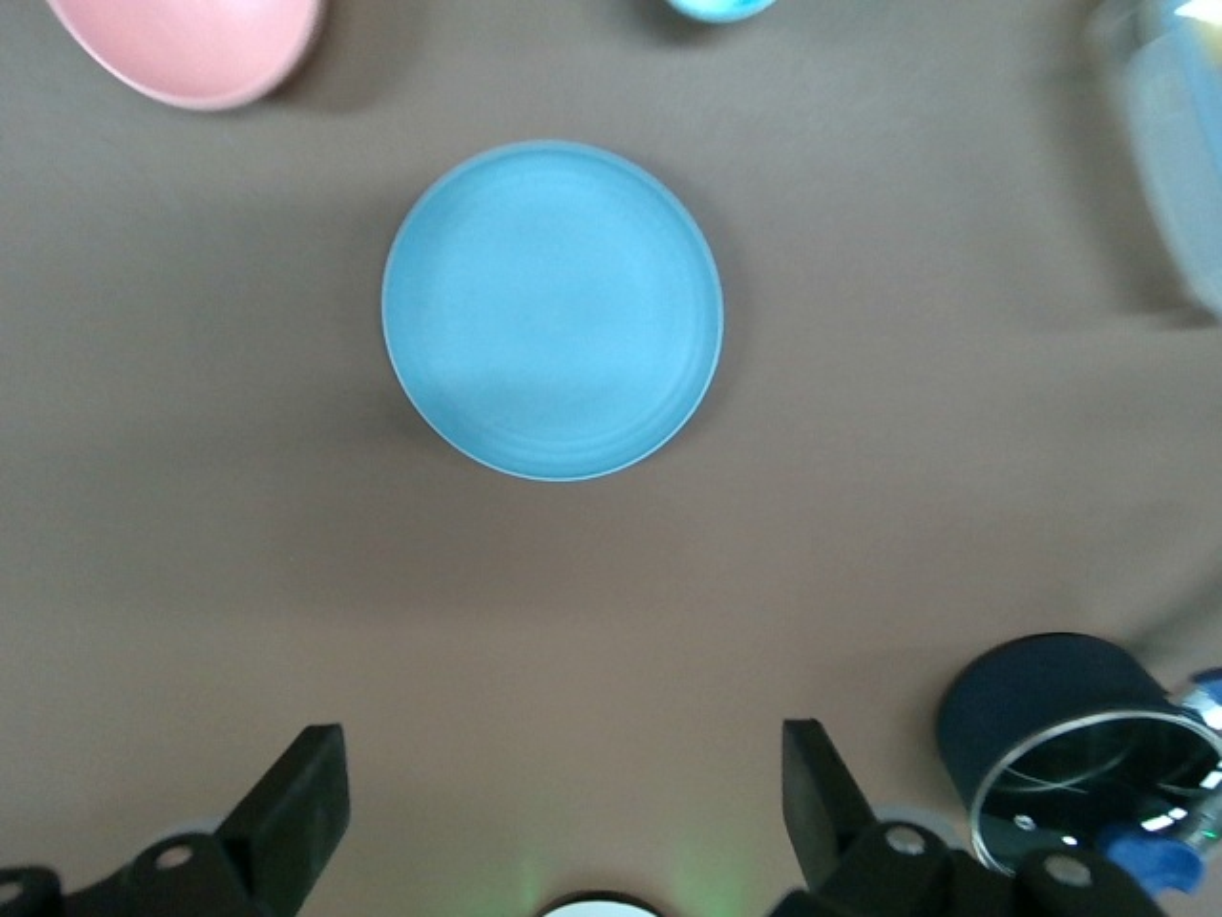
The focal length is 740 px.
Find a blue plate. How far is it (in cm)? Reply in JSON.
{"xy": [550, 308], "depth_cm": 44.8}
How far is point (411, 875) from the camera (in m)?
0.65
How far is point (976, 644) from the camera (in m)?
0.54
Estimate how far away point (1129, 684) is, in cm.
48.7
